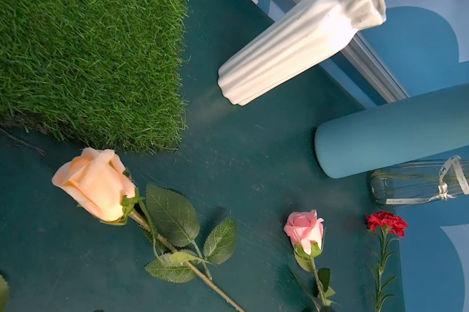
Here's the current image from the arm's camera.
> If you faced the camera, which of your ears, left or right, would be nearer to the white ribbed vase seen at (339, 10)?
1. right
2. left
2
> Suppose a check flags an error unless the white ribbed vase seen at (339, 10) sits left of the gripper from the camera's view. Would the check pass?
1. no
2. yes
1
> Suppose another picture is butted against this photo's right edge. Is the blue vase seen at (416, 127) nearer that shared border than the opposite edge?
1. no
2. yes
2
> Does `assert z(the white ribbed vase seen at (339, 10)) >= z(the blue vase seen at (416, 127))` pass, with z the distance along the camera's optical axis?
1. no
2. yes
1
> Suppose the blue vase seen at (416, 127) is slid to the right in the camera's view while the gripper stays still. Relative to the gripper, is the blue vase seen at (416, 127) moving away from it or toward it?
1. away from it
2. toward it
1
